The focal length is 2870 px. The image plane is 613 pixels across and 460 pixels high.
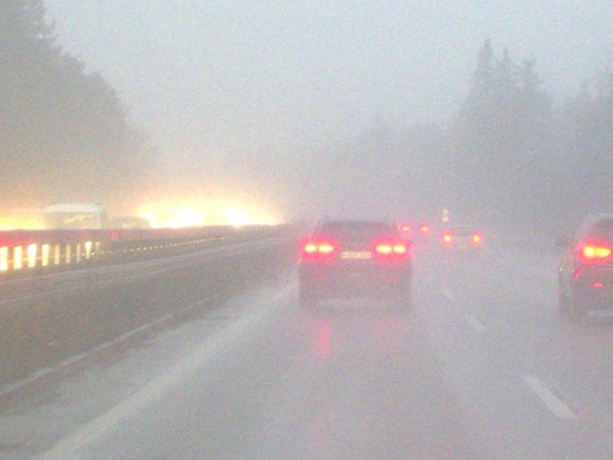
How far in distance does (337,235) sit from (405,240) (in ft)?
3.57

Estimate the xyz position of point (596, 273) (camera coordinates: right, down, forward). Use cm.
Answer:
(425, 64, 4180)

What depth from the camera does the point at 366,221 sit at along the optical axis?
151 feet

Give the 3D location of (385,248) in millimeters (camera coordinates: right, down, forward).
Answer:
(1264, 306, 46055)

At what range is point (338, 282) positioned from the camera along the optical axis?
46.1 meters

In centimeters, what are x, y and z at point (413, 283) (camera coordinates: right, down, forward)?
(172, 84, 4603)

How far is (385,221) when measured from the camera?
151 ft

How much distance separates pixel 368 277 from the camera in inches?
1814

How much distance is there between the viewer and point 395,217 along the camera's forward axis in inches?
1821

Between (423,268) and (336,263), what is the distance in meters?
1.41

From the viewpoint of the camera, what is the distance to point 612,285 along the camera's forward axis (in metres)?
41.8

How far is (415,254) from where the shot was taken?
1809 inches

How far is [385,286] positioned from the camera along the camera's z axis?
46.1m

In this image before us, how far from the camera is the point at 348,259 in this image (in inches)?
1815
